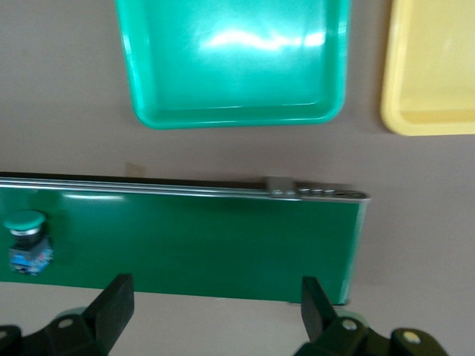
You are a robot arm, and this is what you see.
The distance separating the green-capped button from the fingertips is 31.4 cm.
